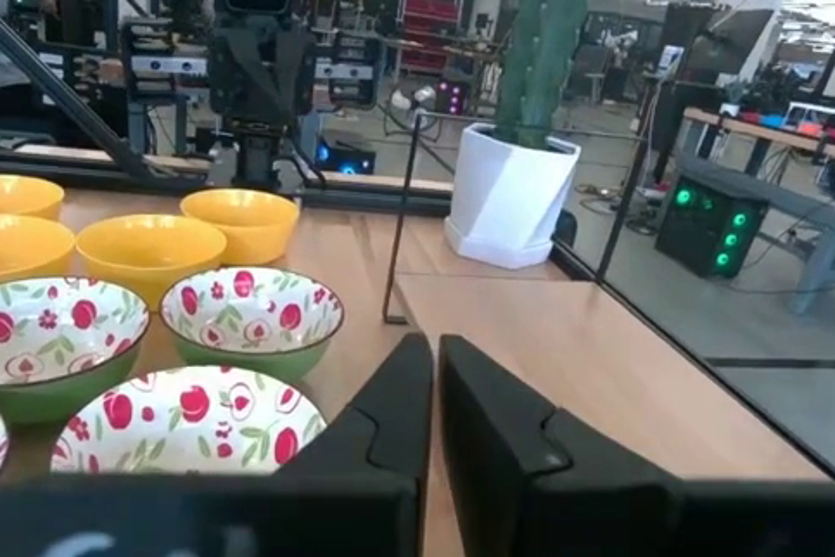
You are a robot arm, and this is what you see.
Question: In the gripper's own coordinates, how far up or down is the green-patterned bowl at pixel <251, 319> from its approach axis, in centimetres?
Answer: 14.4 down

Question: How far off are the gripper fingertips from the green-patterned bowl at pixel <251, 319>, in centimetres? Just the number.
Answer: 38.0

